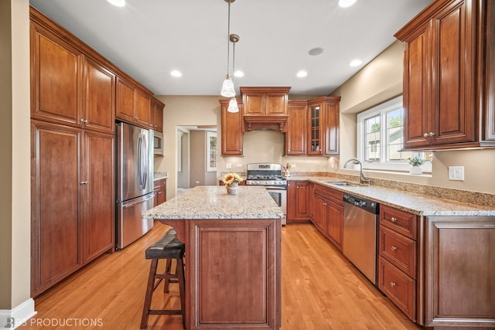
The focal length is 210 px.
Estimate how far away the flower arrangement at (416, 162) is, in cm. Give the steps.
Endpoints: (408, 161), (424, 161)
True size ≈ 17.6 cm
Size in pixels = 424 - 408 = 16 px
Distance from the camera = focal length × true size / size in pixels = 210 × 17.6 / 16 = 231.0 cm
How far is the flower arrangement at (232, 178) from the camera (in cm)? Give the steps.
Endpoints: (222, 181), (241, 177)
True size ≈ 20.5 cm
Size in pixels = √((241 - 222)² + (181 - 177)²) = 19 px
Distance from the camera = focal length × true size / size in pixels = 210 × 20.5 / 19 = 226.6 cm
